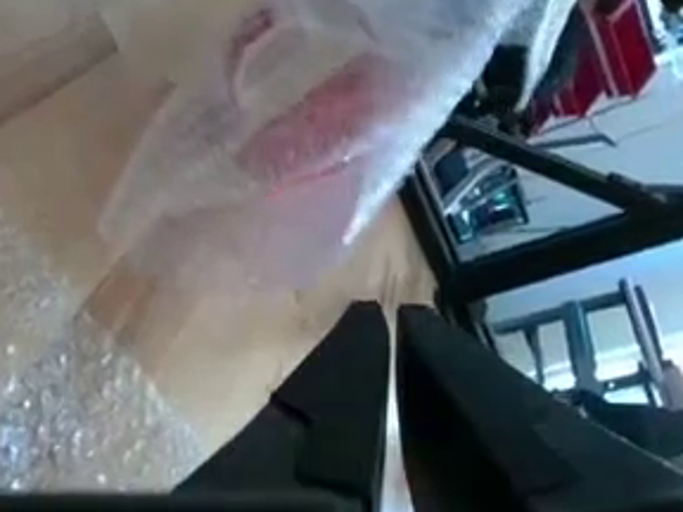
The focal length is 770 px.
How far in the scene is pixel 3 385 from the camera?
0.23m

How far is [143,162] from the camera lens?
33.3cm

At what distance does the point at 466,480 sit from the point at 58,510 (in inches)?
1.85

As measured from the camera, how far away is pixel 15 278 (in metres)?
0.24

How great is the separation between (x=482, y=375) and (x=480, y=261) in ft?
2.43

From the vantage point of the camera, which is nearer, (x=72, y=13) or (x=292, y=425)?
(x=292, y=425)

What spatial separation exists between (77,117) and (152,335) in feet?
0.30

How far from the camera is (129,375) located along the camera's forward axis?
28.3 centimetres

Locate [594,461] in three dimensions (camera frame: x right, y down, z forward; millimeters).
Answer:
(21, 17, 64)

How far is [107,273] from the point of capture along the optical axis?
11.36 inches

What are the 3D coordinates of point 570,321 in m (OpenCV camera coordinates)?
(0.929, 0.261, 3.162)

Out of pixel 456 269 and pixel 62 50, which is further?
pixel 456 269

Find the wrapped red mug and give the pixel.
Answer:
(314, 133)

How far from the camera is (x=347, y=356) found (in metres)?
0.09

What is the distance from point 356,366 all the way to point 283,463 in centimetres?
2.2

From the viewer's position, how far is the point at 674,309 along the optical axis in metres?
3.43

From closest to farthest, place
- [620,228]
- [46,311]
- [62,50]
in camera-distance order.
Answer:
1. [46,311]
2. [62,50]
3. [620,228]

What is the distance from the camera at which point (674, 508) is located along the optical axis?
0.04 meters
